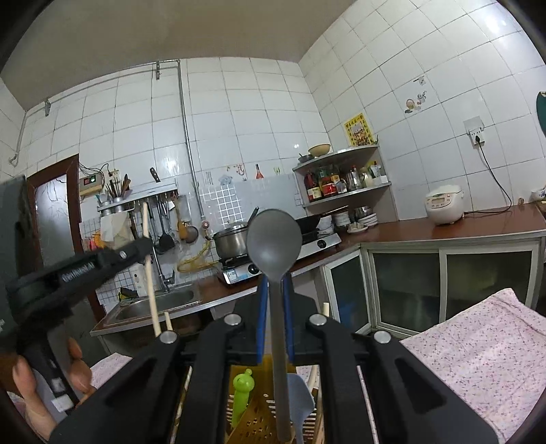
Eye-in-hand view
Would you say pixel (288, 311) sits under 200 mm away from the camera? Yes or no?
yes
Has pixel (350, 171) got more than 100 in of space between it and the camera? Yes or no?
no
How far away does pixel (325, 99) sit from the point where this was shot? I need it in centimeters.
182.8
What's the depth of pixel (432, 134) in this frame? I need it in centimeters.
102.8
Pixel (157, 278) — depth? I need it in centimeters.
121.0
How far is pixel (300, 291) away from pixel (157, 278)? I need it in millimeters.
926
